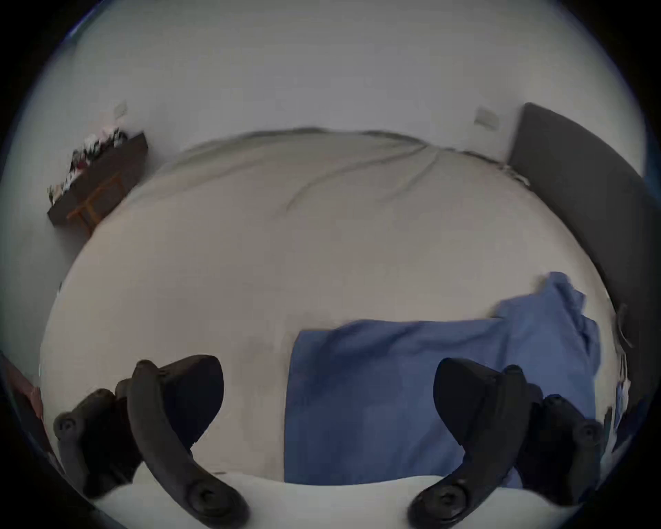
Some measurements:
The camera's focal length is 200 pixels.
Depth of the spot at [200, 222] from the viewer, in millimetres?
322
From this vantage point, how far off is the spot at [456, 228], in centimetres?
32.3
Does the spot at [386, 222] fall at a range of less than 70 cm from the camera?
yep
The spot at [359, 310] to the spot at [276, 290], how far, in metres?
0.102
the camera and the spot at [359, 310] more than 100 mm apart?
yep
